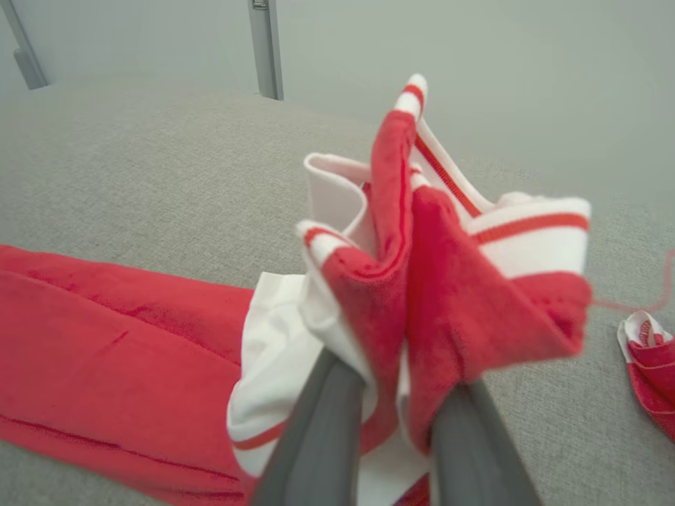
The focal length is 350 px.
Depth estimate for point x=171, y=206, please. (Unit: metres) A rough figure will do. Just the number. 0.28
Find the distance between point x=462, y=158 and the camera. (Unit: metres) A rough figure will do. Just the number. 0.35
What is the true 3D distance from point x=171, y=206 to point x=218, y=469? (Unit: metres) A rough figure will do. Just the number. 0.20
